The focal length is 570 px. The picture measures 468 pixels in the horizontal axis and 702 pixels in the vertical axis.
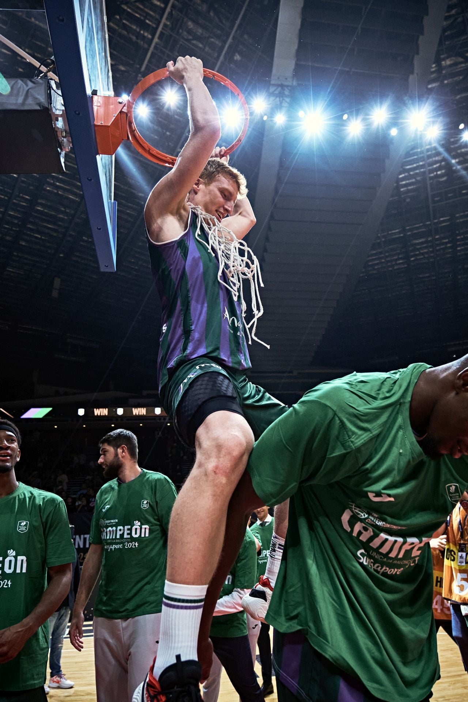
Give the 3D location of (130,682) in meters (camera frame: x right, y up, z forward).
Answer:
(-0.66, -2.11, 3.65)

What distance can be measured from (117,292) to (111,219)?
10.6 metres

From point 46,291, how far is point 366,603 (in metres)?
13.3

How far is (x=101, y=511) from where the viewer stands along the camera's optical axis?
4402 millimetres

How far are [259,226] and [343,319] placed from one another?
5280 mm

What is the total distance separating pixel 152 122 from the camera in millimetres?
9867

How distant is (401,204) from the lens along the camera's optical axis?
12.5 metres

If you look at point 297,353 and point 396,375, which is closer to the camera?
point 396,375

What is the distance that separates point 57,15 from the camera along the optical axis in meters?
2.21

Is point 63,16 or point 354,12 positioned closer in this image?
point 63,16

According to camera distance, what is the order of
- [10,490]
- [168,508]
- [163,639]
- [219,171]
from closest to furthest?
[163,639] < [219,171] < [10,490] < [168,508]

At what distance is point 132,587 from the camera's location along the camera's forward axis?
3.99m

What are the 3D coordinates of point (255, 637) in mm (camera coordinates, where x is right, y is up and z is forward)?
(192, -2621, 5246)

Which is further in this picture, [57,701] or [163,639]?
[57,701]

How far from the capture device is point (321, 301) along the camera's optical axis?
552 inches

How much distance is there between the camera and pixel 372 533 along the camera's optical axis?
5.04 ft

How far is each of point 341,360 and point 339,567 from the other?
16566mm

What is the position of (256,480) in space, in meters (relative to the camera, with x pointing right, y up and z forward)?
(0.06, -0.35, 1.53)

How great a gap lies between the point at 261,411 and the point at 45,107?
2134mm

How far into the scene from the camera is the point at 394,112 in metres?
10.3

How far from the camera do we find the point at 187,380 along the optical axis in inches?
78.5

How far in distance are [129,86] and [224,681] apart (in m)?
8.49

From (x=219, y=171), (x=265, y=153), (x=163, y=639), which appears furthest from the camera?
(x=265, y=153)
